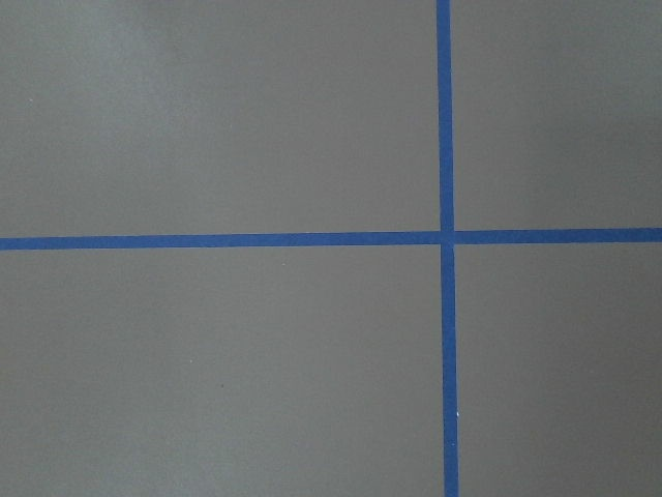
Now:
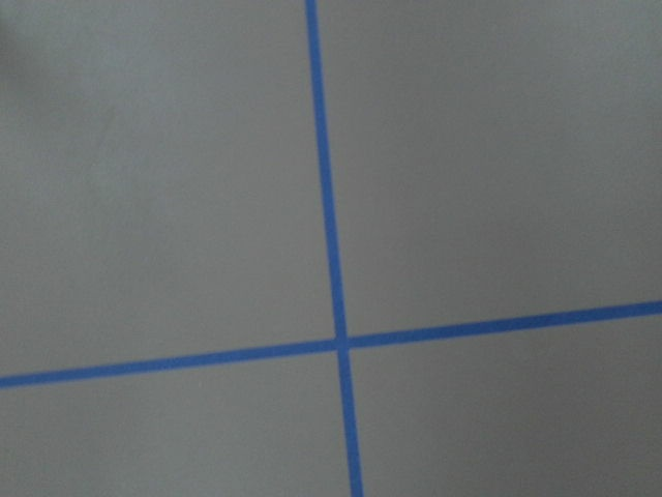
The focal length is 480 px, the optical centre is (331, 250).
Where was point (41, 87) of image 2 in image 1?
out of view
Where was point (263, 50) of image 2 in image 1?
out of view
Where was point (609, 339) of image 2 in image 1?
out of view
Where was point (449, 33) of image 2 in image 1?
out of view
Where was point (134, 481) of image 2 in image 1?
[174, 416]
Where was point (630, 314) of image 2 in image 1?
out of view
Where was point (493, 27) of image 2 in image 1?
out of view
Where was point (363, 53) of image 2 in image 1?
out of view
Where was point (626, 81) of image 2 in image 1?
out of view
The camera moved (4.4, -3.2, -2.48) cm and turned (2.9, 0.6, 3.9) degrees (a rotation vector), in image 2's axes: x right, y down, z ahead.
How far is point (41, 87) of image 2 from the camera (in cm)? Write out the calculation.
Same point in image 1: out of view, so can't triangulate
Estimated depth ≈ 42.9 cm
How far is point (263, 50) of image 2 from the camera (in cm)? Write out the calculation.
Same point in image 1: out of view, so can't triangulate
Estimated depth ≈ 40.8 cm
